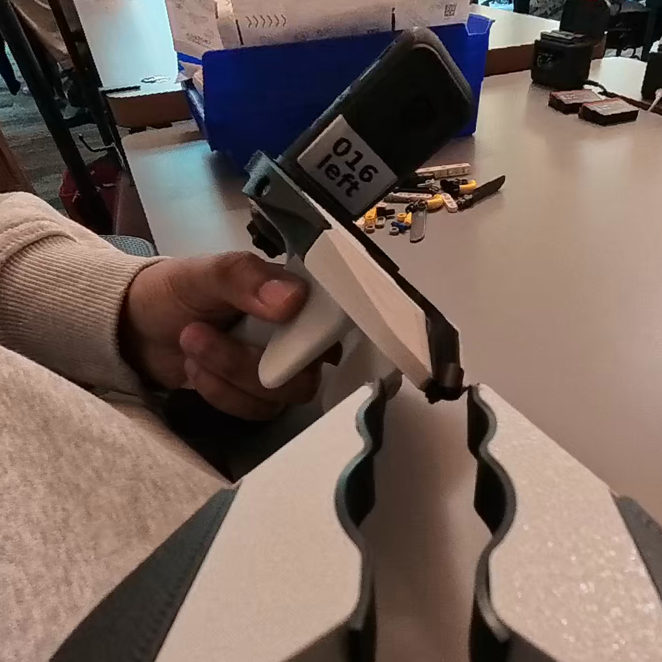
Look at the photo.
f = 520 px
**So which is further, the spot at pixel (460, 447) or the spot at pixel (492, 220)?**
spot at pixel (492, 220)

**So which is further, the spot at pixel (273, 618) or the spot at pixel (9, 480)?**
spot at pixel (9, 480)

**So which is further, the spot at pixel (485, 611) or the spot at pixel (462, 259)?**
spot at pixel (462, 259)

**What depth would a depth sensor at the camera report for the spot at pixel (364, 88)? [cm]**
25.8

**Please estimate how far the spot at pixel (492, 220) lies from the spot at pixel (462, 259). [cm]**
7.0

